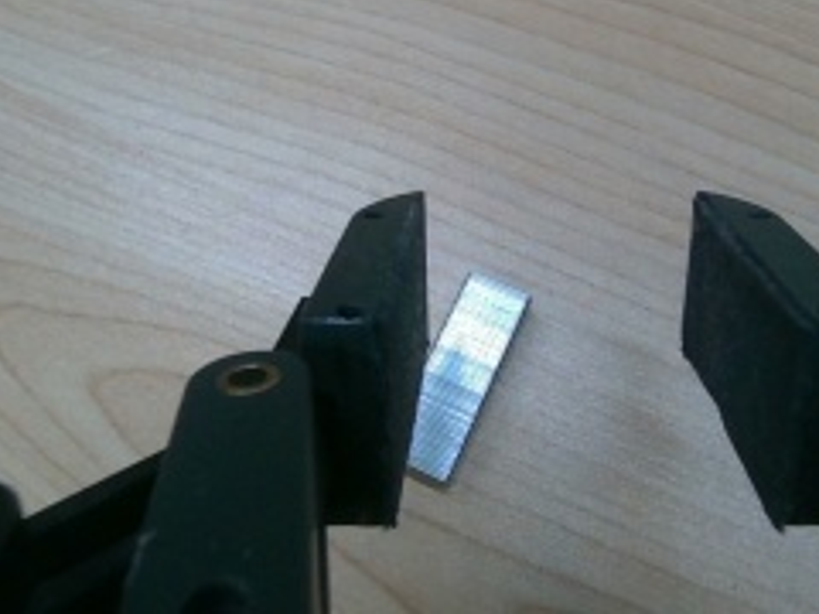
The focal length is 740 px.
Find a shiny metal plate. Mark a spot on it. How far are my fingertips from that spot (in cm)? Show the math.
Where the fingertips would meet: pixel (555, 247), depth ≈ 11.2 cm
Shiny metal plate: pixel (486, 315), depth ≈ 13.5 cm
Ahead = object depth − fingertip depth = 13.5 − 11.2 = 2.3 cm
Right of the fingertips ≈ -1.1 cm
Down from the fingertips ≈ 1.4 cm
Distance = √(ahead² + right² + down²) = √(2.3² + (-1.1)² + 1.4²) = 2.9 cm
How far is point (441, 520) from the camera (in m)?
0.127
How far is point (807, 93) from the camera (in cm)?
16.0
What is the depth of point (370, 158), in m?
0.157
